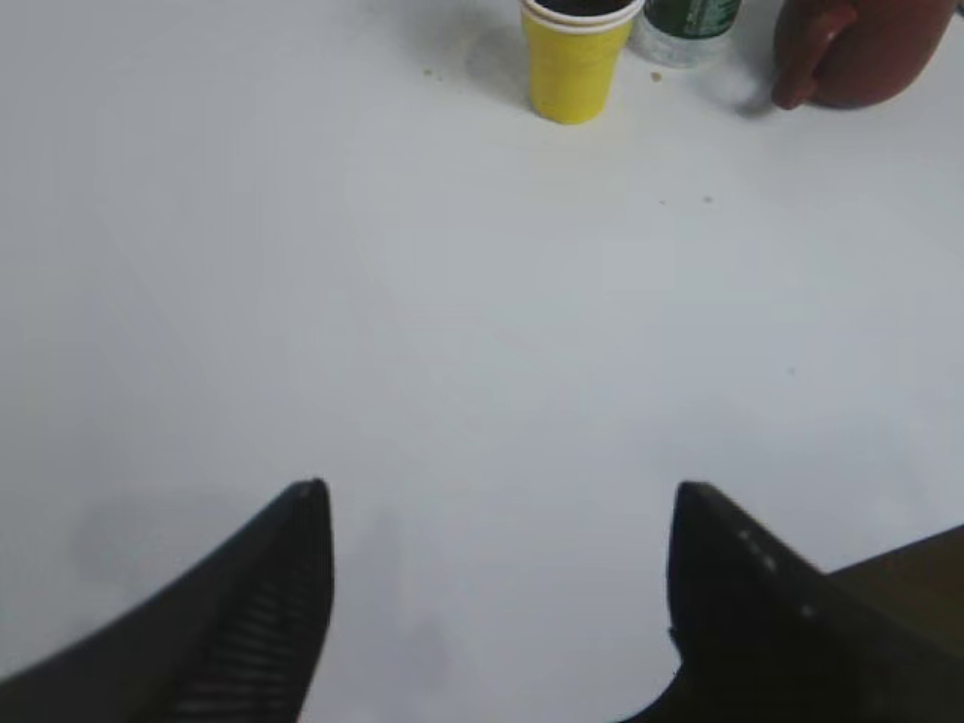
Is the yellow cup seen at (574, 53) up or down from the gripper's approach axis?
up

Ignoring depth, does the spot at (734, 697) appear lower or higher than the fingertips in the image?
Lower

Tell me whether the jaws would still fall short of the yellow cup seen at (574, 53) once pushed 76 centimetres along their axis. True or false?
False

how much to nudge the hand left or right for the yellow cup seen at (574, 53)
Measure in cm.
right 4.5

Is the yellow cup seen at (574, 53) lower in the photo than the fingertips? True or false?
False

